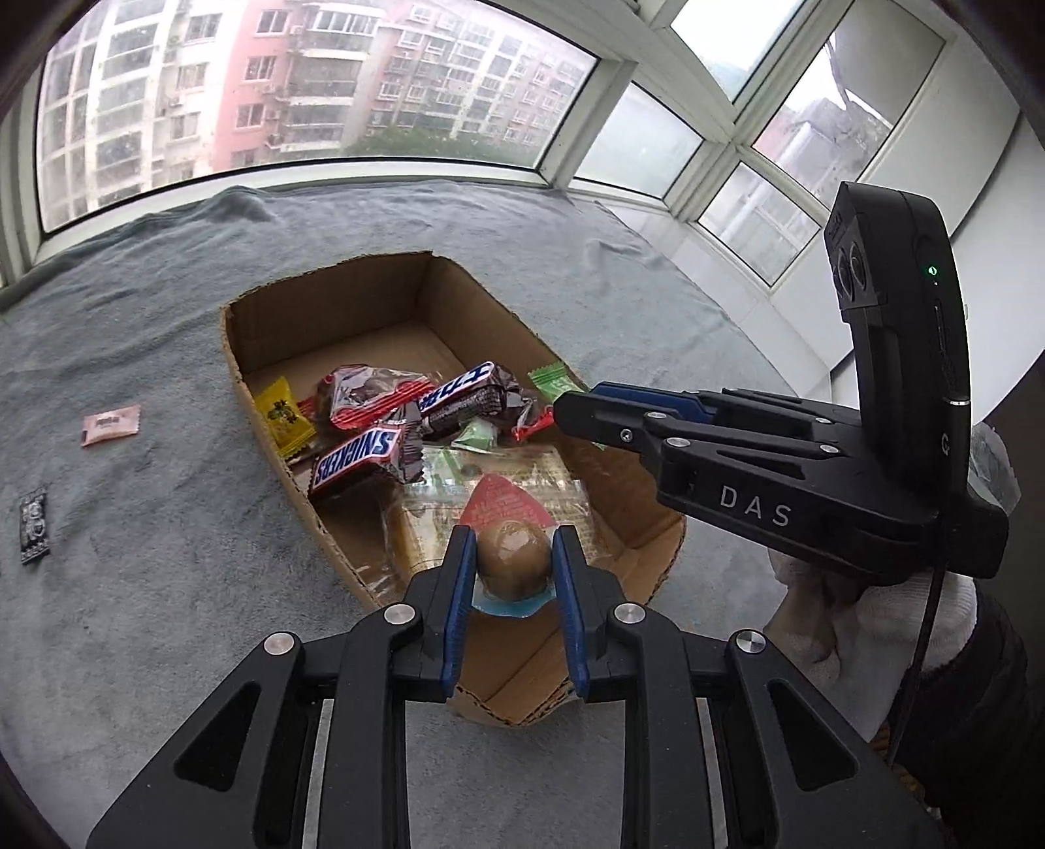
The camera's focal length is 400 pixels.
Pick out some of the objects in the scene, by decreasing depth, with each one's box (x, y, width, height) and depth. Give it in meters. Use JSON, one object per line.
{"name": "cardboard box", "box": [221, 253, 464, 473], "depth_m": 0.305}
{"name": "Snickers candy bar", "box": [417, 361, 106, 78], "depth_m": 0.218}
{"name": "green candy wrapper", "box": [451, 417, 47, 36], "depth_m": 0.208}
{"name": "yellow candy wrapper", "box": [254, 377, 62, 82], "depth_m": 0.199}
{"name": "red snack package", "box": [302, 364, 133, 68], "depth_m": 0.180}
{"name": "Snickers candy bar", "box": [307, 417, 116, 82], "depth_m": 0.174}
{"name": "clear plastic cracker package", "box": [382, 445, 227, 137], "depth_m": 0.174}

